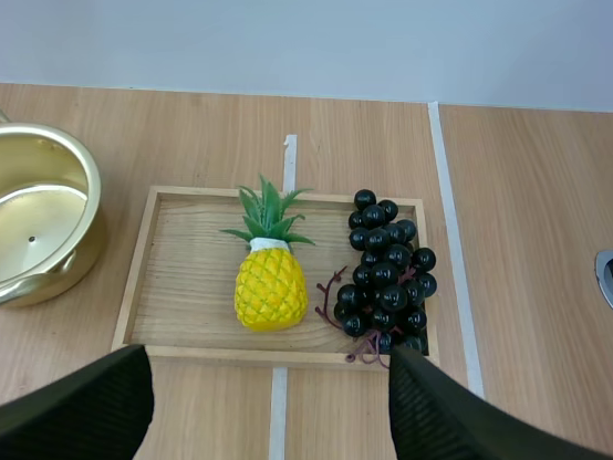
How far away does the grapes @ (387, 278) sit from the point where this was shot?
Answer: It's roughly 12.8 inches from the lens.
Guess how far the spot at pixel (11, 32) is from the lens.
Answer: Its depth is about 17.5 inches.
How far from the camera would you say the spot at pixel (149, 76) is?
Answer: Depth: 19.3 inches.
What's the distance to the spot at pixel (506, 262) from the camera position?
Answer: Estimated at 16.1 inches.
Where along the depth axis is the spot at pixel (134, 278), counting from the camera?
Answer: Depth: 14.4 inches.
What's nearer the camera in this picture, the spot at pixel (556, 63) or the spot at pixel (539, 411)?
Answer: The closer one is the spot at pixel (539, 411).
